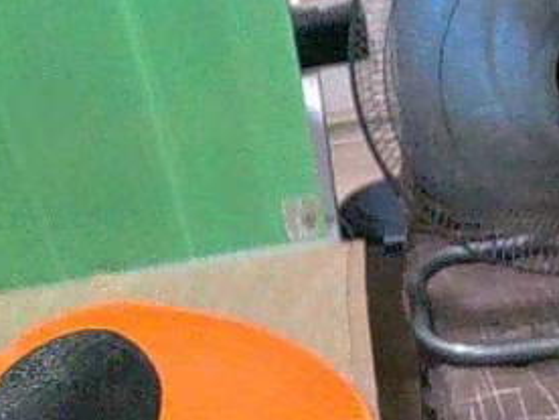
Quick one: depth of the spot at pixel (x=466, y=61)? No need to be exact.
approx. 73 cm
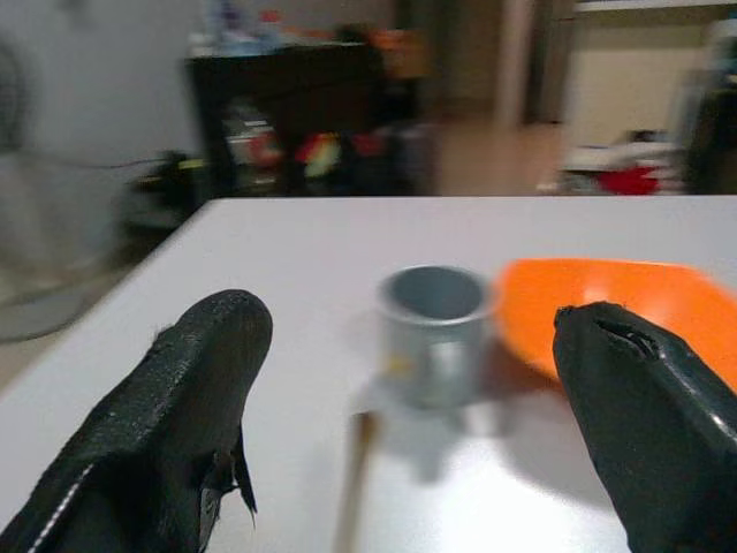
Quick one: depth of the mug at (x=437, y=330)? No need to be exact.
approx. 37 cm
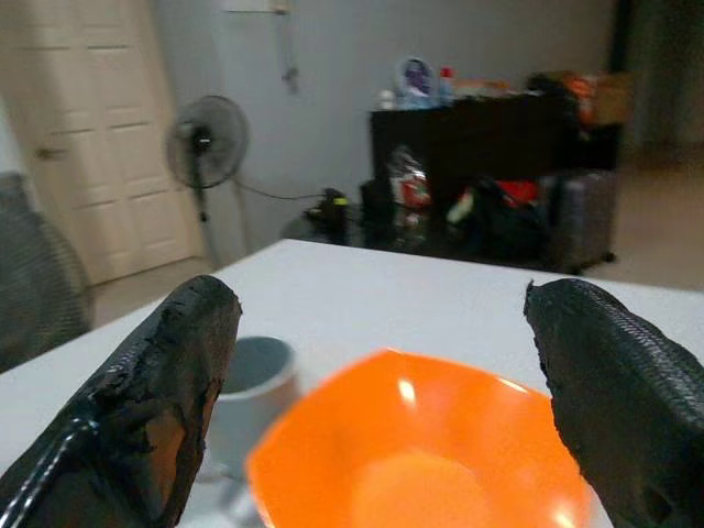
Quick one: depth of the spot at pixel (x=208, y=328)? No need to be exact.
approx. 8 cm
